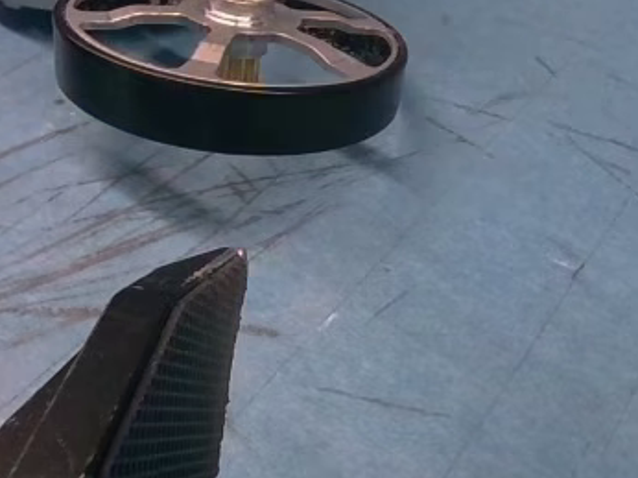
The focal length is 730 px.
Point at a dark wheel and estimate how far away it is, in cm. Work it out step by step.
Position in the image: (270, 91)
Edges: (56, 50), (400, 79)
Apparent span = √((400 − 56)² + (79 − 50)²) = 345 px
Actual span ≈ 7.8 cm
Distance = focal length × actual span / apparent span = 730 × 7.8 / 345 = 16.5 cm
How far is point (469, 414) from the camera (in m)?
0.142
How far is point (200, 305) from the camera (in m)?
0.085
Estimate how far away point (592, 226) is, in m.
0.178
